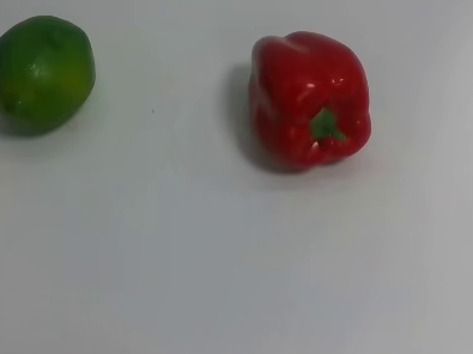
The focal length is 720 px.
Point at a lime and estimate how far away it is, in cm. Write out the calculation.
Position in the image: (37, 72)
Edge pixels: (0, 113), (82, 31)
Size in the image = √((82 − 0)² + (113 − 31)²) = 116 px
True size ≈ 7.5 cm
Distance = focal length × true size / size in the image = 720 × 7.5 / 116 = 46.6 cm
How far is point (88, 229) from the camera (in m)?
0.438
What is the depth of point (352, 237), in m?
0.433
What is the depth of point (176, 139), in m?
0.481
